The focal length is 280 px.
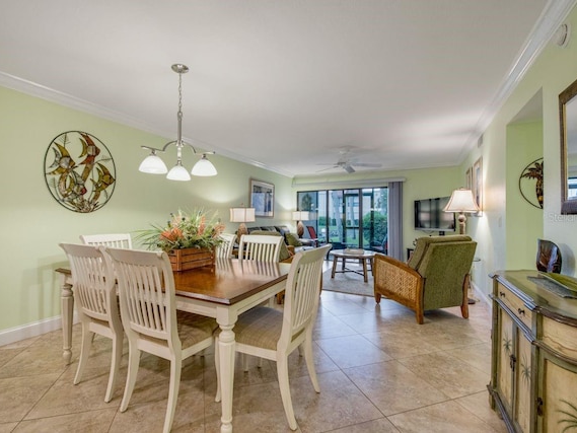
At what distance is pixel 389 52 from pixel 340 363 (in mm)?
2420

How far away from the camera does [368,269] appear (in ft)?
20.3

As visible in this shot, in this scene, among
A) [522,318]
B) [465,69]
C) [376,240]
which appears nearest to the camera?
[522,318]

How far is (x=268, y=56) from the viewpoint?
2.19 metres

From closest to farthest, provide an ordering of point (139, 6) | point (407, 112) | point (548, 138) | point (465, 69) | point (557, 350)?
point (557, 350) → point (139, 6) → point (548, 138) → point (465, 69) → point (407, 112)

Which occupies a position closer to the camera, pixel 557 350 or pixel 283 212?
pixel 557 350

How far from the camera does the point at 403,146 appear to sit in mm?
5039

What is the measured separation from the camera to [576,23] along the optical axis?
1654mm

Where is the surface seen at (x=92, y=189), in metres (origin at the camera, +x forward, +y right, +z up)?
(3.07, -2.20, 0.31)

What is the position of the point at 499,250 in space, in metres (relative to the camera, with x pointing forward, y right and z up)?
(3.11, 2.22, -0.36)

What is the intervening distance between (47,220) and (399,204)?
22.3 feet

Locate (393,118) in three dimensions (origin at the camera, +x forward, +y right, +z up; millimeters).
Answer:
(3617, 1312, 1234)

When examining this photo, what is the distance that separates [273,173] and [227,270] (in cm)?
540

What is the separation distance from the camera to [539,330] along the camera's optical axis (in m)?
1.14

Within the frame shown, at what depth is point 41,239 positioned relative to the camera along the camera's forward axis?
2.65m

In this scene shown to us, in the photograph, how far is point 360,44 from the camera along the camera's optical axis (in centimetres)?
206

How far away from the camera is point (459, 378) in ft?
6.80

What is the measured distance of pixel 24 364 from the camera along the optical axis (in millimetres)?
2095

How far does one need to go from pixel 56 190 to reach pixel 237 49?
2.30 m

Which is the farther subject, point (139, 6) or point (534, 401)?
point (139, 6)

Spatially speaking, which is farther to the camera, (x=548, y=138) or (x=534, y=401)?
(x=548, y=138)

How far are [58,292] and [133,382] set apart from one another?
188cm

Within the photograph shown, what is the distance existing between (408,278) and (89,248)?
9.91 ft
